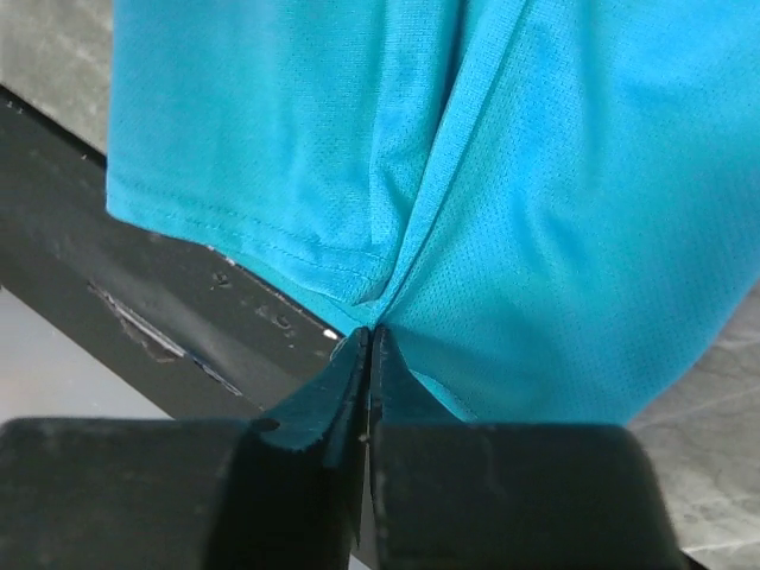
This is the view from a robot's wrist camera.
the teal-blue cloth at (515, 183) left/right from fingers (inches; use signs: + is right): 1.5
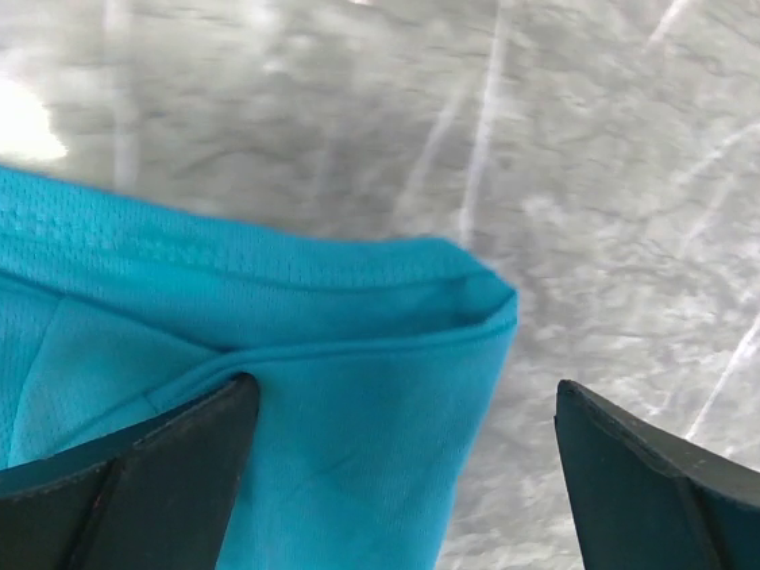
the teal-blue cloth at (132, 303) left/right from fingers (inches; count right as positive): -2.7
